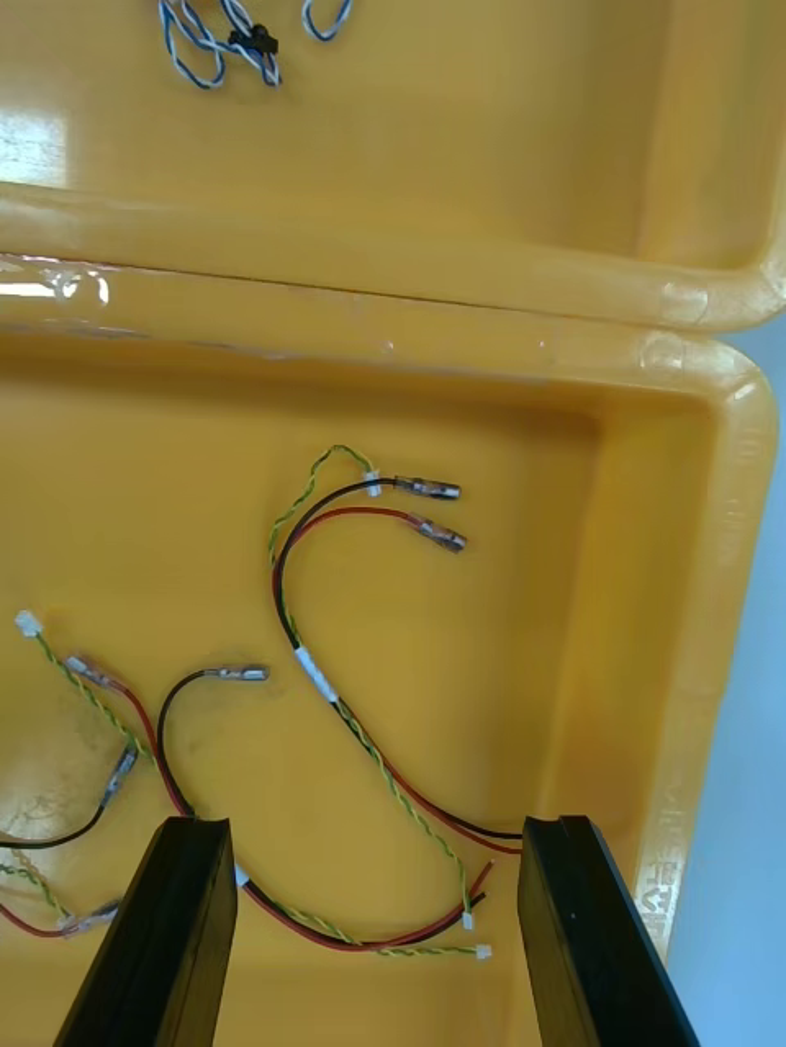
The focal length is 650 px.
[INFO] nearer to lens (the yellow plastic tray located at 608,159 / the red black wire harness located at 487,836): the yellow plastic tray
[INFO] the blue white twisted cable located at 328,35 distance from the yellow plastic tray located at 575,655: 22cm
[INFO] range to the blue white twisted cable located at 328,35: 19cm
